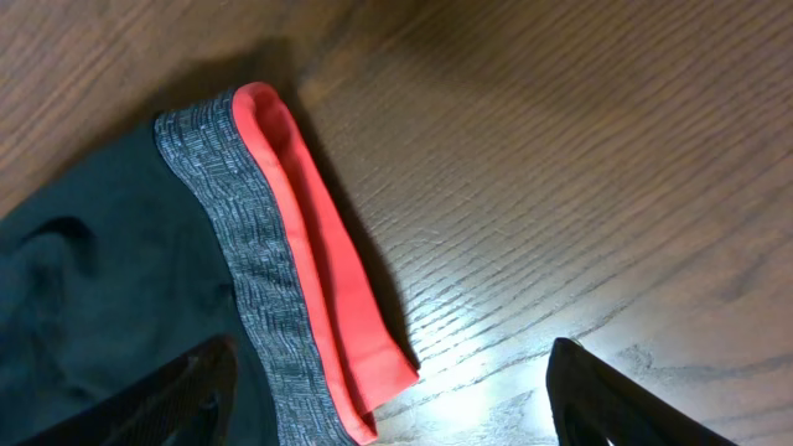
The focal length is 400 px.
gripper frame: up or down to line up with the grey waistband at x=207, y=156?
up

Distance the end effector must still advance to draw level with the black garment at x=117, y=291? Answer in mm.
116mm

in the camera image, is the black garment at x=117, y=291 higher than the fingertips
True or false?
true

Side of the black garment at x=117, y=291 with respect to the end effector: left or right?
left

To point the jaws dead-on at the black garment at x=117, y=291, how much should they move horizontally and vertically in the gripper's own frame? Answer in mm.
left: 157mm, down: 59mm

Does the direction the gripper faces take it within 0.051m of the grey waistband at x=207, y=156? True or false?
false

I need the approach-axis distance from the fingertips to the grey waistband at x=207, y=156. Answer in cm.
10.5cm

